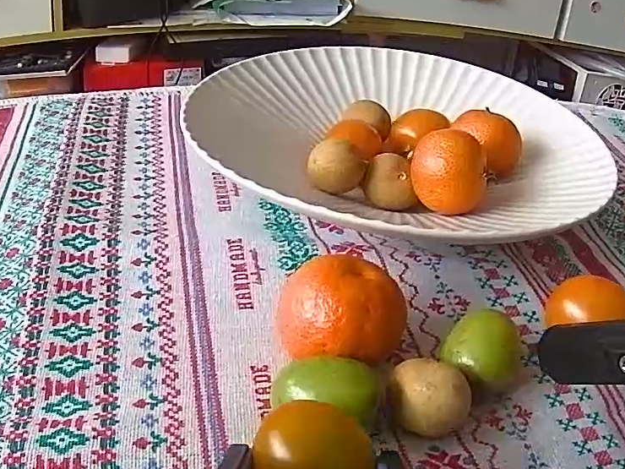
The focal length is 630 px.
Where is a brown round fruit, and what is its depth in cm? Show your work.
Pixel: (334, 168)
Edge pixels: (310, 153), (361, 179)
Apparent size = √((361 - 310)² + (179 - 153)²) = 57 px
Real size ≈ 2.5 cm
Distance from the camera = focal length × real size / apparent size = 630 × 2.5 / 57 = 27.6 cm
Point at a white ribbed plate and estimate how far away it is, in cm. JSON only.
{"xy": [254, 119], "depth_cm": 30.7}
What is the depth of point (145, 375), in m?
0.209
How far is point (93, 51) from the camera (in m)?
1.045
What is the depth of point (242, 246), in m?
0.262
